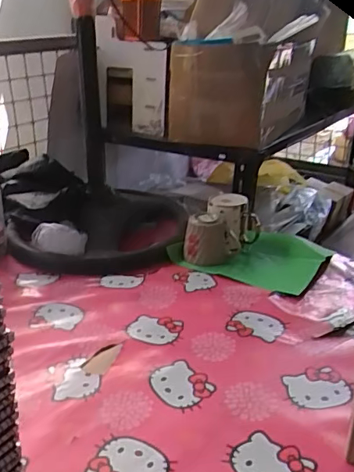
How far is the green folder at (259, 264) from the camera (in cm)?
95.4
